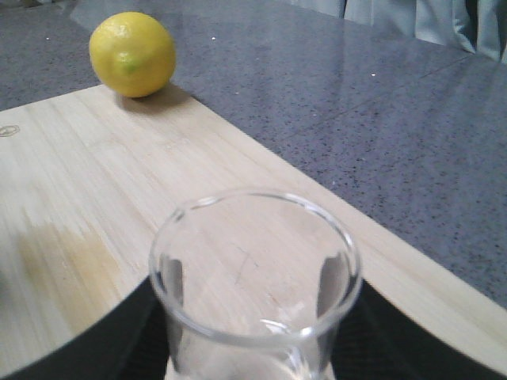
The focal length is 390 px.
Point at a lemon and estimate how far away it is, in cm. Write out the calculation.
Pixel: (132, 51)
Edge pixels: (104, 83), (161, 25)
Span in pixels = √((161 − 104)² + (83 − 25)²) = 81 px
Physical span ≈ 6.3 cm
Distance = focal length × physical span / span in pixels = 390 × 6.3 / 81 = 30.3 cm
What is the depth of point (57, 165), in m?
0.255
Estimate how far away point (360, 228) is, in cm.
20.1
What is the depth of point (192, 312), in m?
0.116
